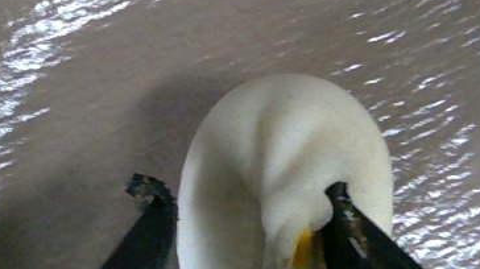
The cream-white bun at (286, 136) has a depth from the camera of 4 in.
